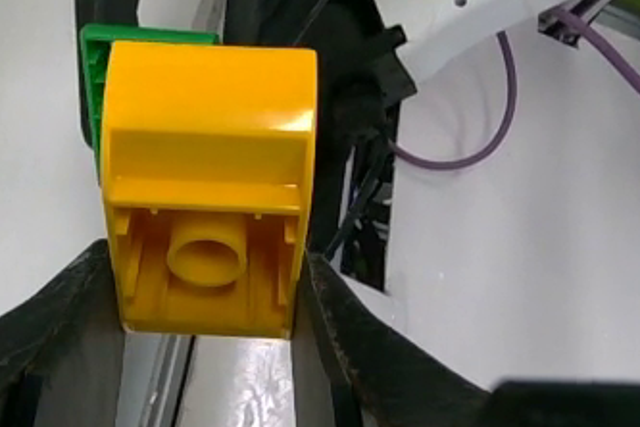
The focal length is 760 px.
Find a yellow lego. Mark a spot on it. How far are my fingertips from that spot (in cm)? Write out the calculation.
Where the fingertips would meet: pixel (207, 264), depth ≈ 14.9 cm
Yellow lego: pixel (206, 124), depth ≈ 11.2 cm
Forward = object depth - fingertip depth = 11.2 - 14.9 = -3.7 cm
Right of the fingertips ≈ 0.1 cm
Down from the fingertips ≈ -2.5 cm
Straight-line distance = sqrt(forward^2 + right^2 + down^2) = sqrt((-3.7)^2 + 0.1^2 + (-2.5)^2) = 4.5 cm
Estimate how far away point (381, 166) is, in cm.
60.2
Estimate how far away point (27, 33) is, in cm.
56.6
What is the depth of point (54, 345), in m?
0.093
